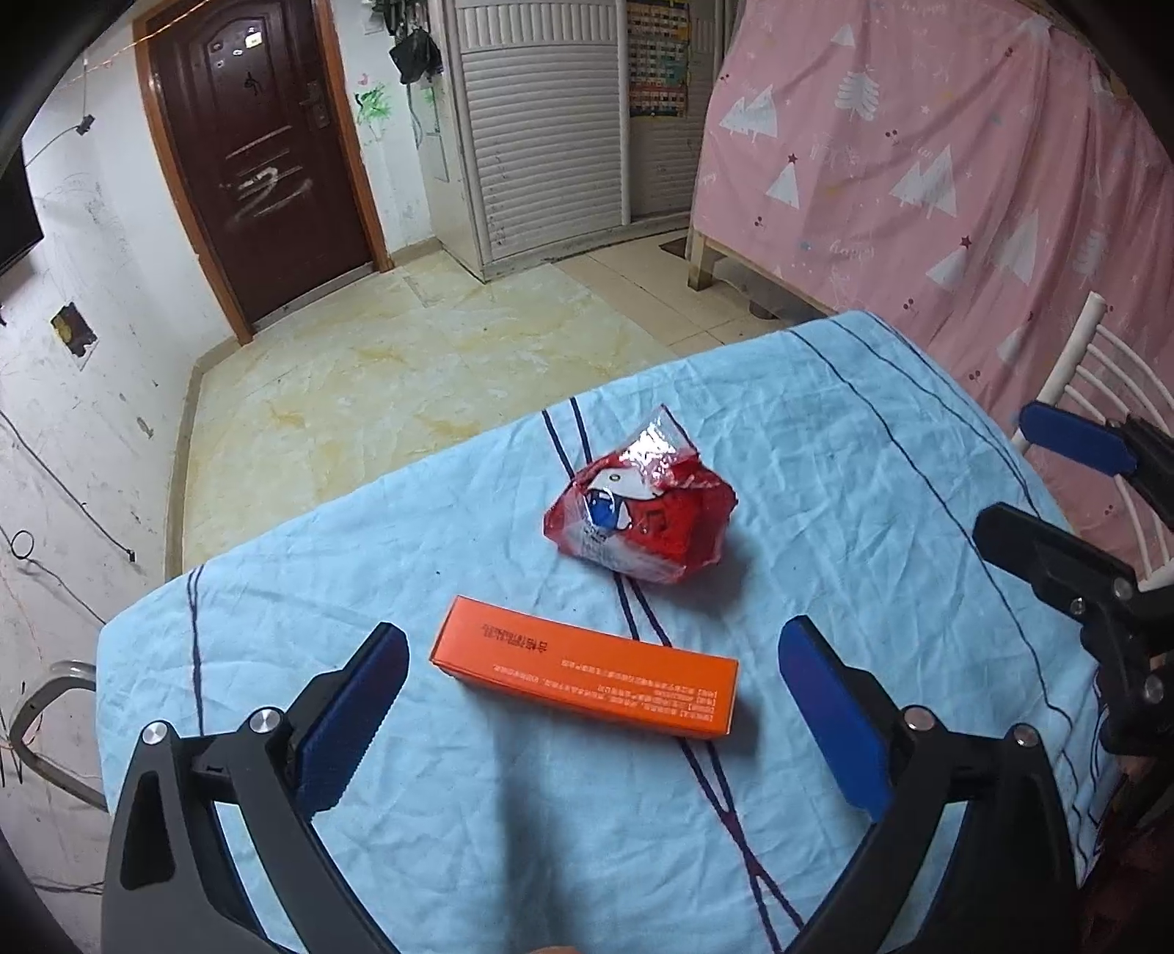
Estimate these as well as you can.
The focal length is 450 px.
Q: With axes x right, y down, z forward, give the vector in meters that goes from the camera to the crumpled red snack wrapper.
A: (0.017, 0.007, 0.143)
